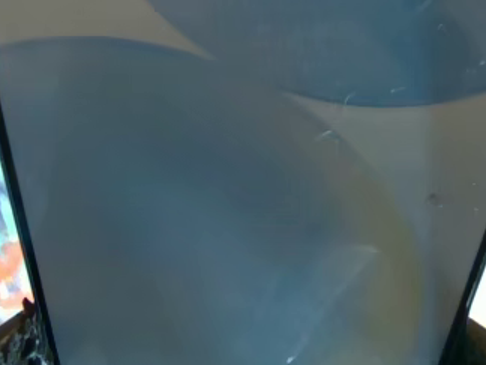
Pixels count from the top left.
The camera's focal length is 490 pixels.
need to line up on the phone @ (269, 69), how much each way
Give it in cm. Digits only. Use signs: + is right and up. (+0.3, +5.4)
